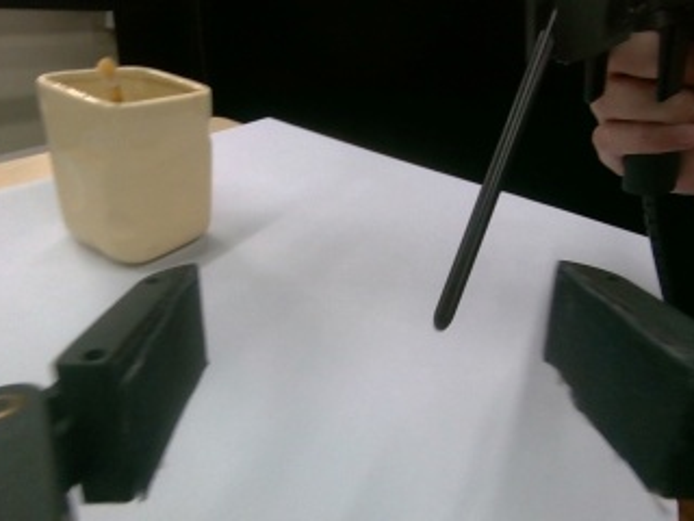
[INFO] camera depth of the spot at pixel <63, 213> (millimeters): 311
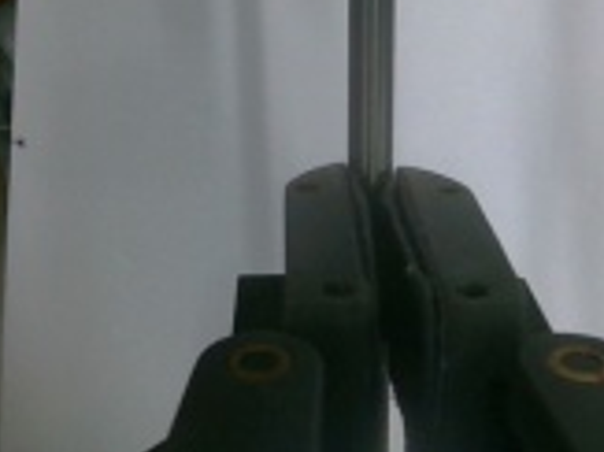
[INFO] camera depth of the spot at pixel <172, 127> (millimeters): 180
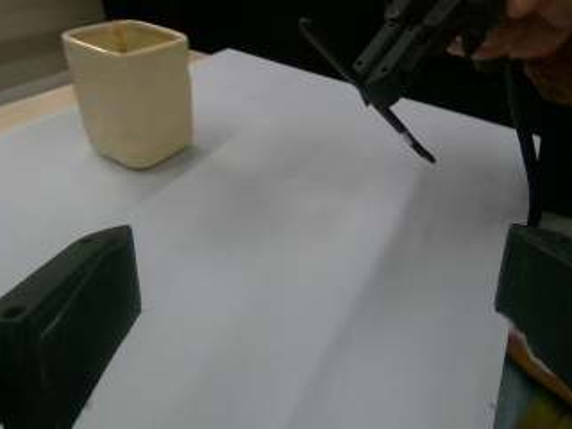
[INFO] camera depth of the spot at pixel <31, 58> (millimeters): 1413
